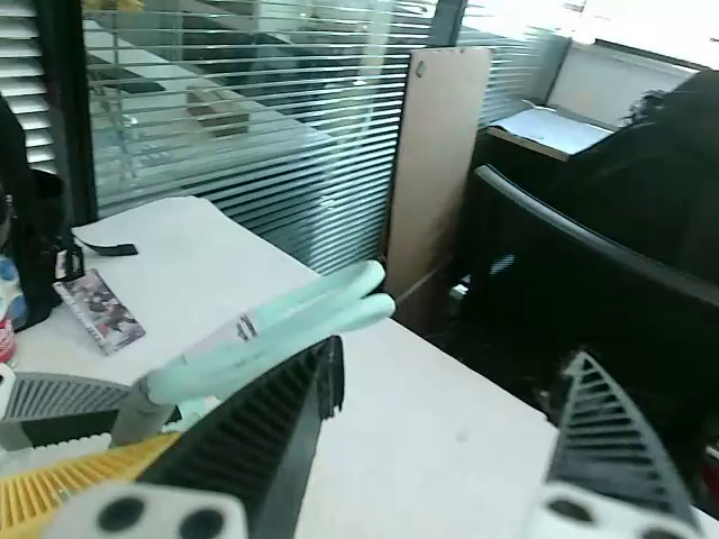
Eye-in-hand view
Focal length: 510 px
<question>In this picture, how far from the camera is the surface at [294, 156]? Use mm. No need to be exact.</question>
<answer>1055 mm</answer>
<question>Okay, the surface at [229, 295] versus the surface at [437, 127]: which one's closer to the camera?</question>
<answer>the surface at [229, 295]</answer>
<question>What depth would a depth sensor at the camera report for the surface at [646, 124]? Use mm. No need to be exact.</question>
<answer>761 mm</answer>
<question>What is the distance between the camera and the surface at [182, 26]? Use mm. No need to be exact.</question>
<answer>775 mm</answer>
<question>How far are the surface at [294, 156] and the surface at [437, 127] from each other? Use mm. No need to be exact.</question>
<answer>368 mm</answer>
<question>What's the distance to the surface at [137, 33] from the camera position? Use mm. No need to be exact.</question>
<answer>734 mm</answer>
